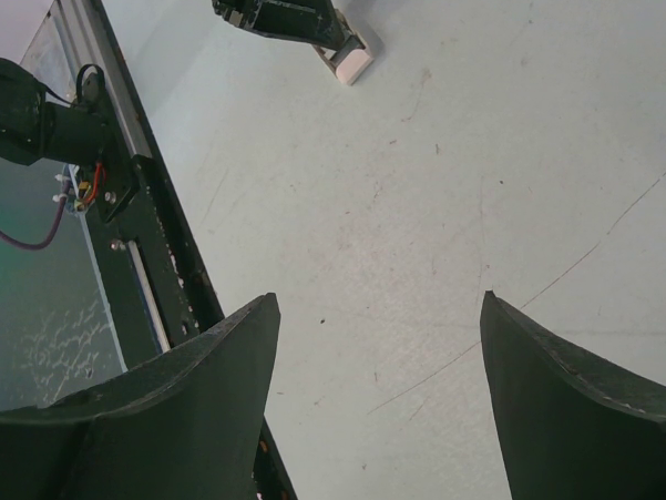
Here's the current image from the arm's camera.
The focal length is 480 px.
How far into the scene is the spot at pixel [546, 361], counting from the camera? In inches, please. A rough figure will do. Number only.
4
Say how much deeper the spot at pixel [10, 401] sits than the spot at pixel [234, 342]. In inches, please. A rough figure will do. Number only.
23
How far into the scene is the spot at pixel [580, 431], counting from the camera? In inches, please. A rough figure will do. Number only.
3
